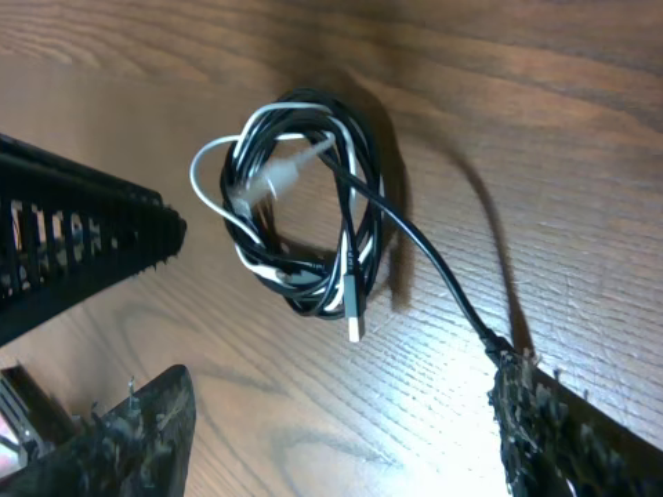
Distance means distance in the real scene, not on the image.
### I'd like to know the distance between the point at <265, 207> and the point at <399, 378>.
About 0.133 meters

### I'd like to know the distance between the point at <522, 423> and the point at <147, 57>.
About 0.382 meters

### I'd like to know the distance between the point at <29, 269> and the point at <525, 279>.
About 0.183 meters

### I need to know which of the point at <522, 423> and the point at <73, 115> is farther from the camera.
The point at <73, 115>

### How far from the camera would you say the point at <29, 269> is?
About 0.128 meters

